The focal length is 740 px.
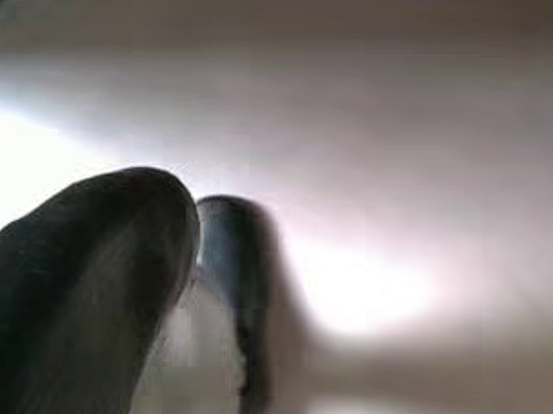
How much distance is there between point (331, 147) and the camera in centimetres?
62.7

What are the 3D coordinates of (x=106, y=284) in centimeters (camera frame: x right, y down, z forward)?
(-1.7, 0.8, 7.8)

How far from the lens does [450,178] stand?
2.027 feet

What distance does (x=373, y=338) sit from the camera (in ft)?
2.087

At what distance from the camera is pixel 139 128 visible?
641 millimetres

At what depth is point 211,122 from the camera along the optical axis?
635mm

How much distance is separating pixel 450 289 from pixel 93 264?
0.578 metres

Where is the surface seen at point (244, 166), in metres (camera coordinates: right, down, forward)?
(-0.026, -0.036, 0.634)

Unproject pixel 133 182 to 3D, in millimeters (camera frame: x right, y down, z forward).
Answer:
(-17, -3, 92)

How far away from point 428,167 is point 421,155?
0.49 inches

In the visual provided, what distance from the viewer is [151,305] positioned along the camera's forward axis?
0.305ft

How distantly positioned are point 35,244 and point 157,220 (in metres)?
0.021

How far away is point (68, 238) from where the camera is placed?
0.249 feet

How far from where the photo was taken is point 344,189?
0.627 meters

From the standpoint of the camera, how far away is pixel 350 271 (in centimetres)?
63.1

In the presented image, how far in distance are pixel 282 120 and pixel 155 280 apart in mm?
542
